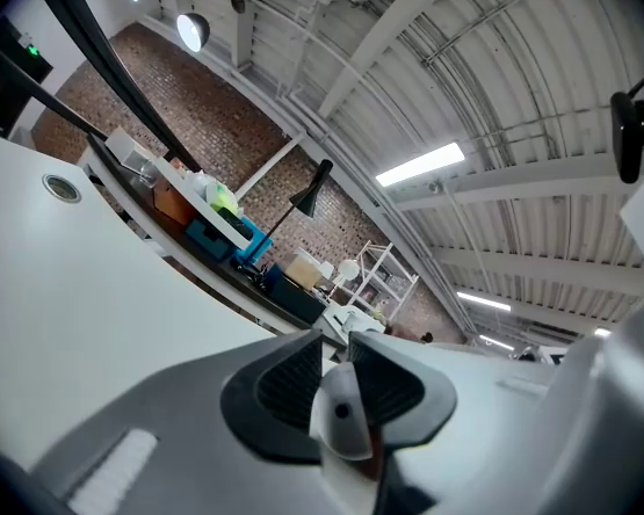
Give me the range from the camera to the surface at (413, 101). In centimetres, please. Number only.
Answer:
137.9
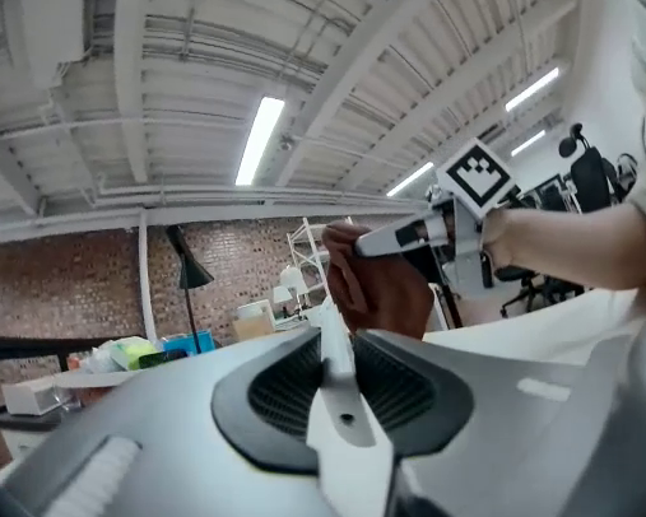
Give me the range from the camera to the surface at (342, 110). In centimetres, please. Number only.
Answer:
208.7
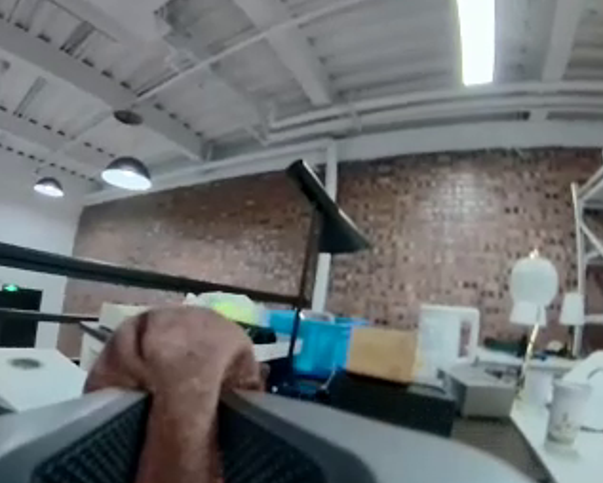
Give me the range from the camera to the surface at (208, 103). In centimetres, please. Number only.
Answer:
293.2
